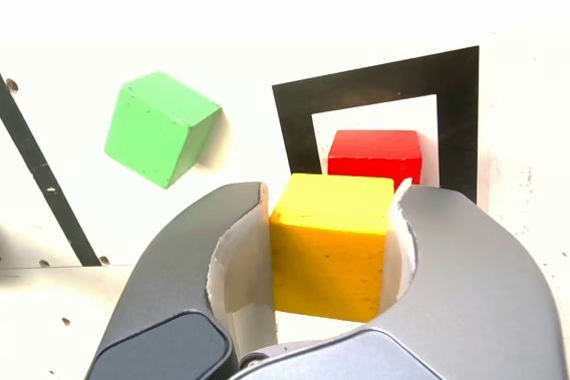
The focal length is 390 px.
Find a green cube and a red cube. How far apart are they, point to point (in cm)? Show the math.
Green cube: pixel (158, 127), depth ≈ 18.9 cm
Red cube: pixel (375, 157), depth ≈ 17.1 cm
Offset in the image plane ≈ 10.2 cm
Depth offset = 18.9 − 17.1 = 1.8 cm
Total distance = √(offset in the image plane² + depth offset²) = √(10.2² + 1.8²) = 10.4 cm
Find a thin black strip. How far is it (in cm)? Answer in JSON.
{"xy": [41, 167], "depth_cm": 27.5}
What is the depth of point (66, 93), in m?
0.239
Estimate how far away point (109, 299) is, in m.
0.330
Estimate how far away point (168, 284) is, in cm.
8.0
